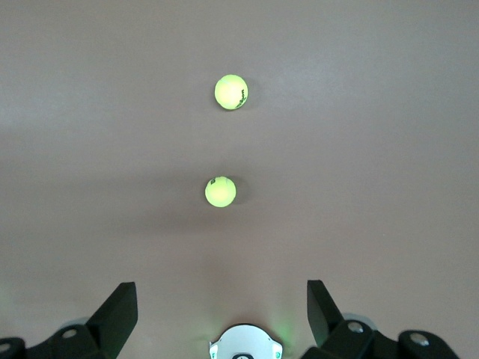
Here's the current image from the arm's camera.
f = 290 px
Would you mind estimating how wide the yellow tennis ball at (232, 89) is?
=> 6.7 centimetres
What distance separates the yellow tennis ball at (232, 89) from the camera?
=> 56.9 centimetres
